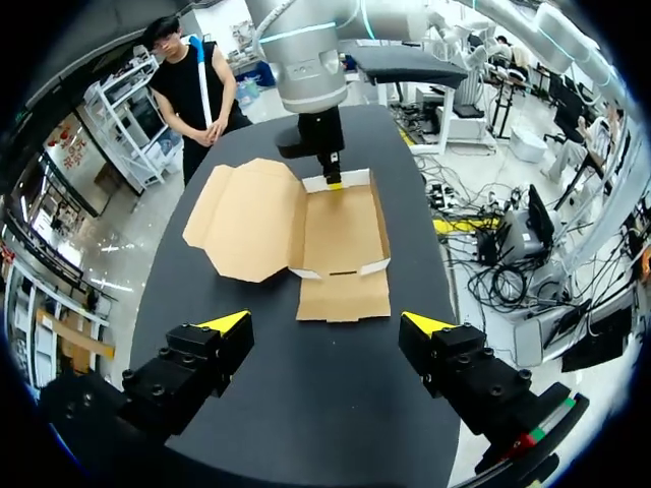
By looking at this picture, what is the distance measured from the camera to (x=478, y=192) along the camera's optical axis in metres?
1.27

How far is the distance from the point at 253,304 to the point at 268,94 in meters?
4.11

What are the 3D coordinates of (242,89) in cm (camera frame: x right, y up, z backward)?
(-145.4, 255.7, -283.6)

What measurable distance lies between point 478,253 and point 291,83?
3.758ft

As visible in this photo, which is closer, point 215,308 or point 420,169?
point 215,308

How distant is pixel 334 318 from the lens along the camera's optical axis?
30.1 centimetres

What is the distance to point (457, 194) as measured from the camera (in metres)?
1.29

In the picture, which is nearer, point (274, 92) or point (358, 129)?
point (358, 129)

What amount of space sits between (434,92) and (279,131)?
1.92 meters

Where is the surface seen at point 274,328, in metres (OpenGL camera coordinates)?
(-0.084, -0.142, -0.310)

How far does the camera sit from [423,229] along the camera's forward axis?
0.35 m

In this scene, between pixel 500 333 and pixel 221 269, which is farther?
pixel 500 333

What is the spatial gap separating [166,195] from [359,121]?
2553 millimetres

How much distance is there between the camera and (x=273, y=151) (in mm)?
571

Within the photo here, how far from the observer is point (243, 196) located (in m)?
0.35

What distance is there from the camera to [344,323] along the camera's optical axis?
0.30 meters

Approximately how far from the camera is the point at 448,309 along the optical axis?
0.28 m

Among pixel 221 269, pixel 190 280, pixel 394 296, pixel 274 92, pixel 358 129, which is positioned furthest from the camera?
pixel 274 92

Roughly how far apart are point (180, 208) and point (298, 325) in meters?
0.51

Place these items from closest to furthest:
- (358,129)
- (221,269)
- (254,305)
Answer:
(221,269)
(254,305)
(358,129)

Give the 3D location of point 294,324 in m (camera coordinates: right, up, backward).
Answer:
(-0.050, -0.133, -0.309)

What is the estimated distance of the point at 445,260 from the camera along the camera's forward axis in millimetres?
1012

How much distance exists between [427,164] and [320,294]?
5.150ft
